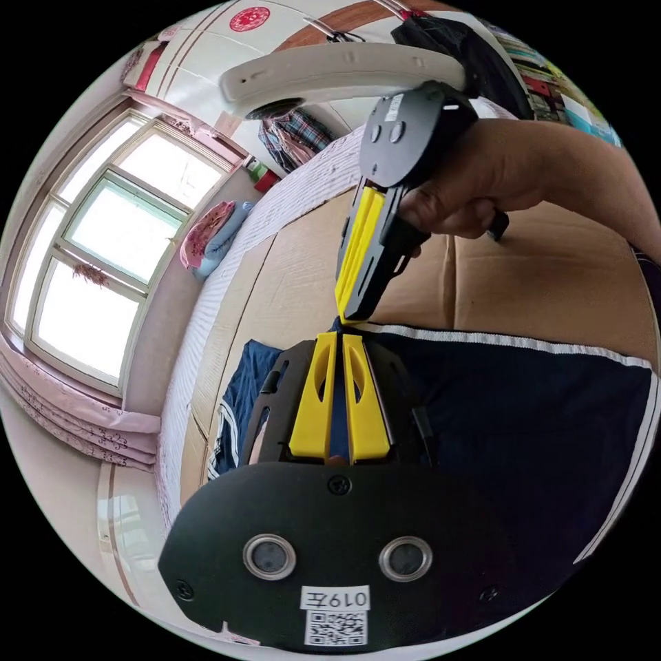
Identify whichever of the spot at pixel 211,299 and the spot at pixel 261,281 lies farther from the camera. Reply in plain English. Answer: The spot at pixel 211,299 is further away.
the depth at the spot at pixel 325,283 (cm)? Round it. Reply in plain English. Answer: That's 35cm.
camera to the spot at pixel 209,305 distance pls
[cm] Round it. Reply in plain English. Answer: The spot at pixel 209,305 sits about 109cm away.
